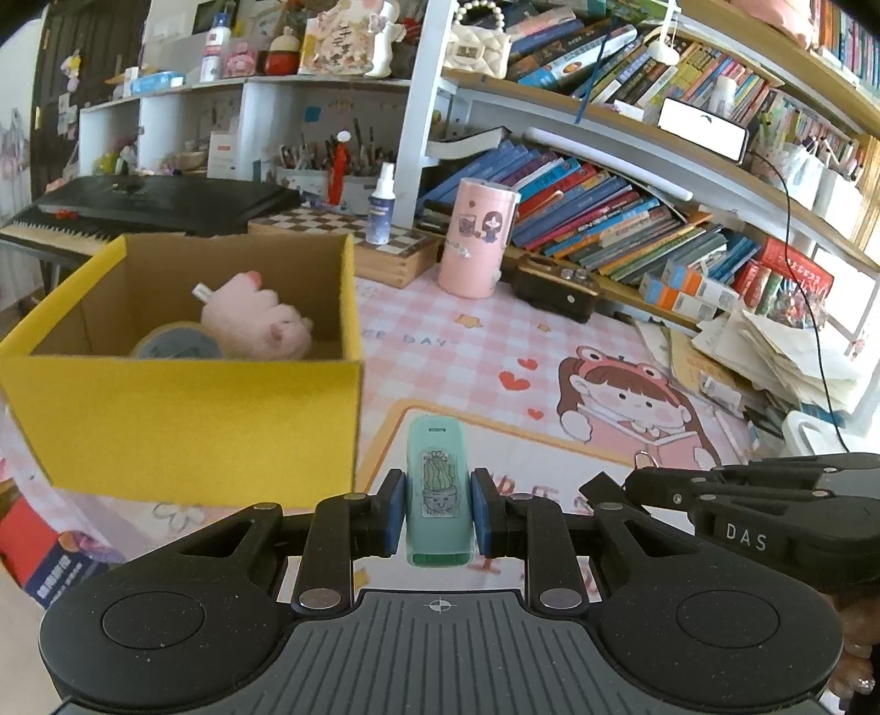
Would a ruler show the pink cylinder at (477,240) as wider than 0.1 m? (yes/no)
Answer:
No.
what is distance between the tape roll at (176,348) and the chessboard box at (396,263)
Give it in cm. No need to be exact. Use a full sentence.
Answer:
The segment joining the tape roll at (176,348) and the chessboard box at (396,263) has a length of 34 cm.
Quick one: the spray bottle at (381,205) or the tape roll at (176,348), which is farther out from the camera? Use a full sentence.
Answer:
Measured from the camera, the farther of the tape roll at (176,348) and the spray bottle at (381,205) is the spray bottle.
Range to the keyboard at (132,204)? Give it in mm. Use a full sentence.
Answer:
The distance from the camera to the keyboard at (132,204) is 630 mm.
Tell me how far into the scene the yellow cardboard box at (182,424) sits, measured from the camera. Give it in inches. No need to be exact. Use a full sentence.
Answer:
The camera is separated from the yellow cardboard box at (182,424) by 7 in.
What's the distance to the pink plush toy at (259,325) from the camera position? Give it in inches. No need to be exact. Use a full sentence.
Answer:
The depth of the pink plush toy at (259,325) is 12 in.
